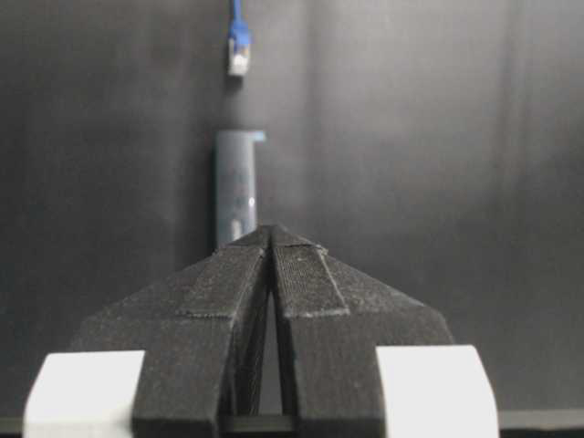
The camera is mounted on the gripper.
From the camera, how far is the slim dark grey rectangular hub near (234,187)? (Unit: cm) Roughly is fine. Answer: 34
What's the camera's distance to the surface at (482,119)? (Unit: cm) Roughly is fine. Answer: 38
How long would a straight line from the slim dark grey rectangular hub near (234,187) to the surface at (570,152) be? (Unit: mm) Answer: 226
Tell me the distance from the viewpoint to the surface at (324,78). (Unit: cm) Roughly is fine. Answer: 37
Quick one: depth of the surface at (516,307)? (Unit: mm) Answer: 376
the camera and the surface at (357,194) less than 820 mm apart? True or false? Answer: True
